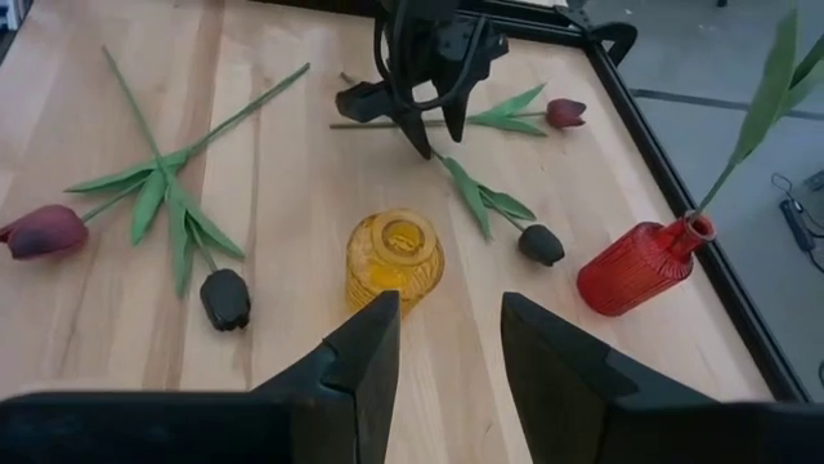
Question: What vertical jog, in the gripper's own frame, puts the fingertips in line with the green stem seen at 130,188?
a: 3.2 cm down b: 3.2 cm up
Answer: a: 3.2 cm down

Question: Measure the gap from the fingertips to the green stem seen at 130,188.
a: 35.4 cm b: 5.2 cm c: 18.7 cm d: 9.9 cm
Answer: a: 35.4 cm

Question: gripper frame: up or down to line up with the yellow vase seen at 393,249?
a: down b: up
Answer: a: down

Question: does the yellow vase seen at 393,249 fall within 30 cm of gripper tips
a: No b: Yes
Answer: b: Yes

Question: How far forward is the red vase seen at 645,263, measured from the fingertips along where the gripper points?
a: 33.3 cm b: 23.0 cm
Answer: b: 23.0 cm

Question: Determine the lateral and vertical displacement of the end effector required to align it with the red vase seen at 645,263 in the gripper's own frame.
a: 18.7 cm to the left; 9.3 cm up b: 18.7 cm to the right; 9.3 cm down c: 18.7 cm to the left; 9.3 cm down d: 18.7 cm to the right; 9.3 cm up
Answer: b: 18.7 cm to the right; 9.3 cm down

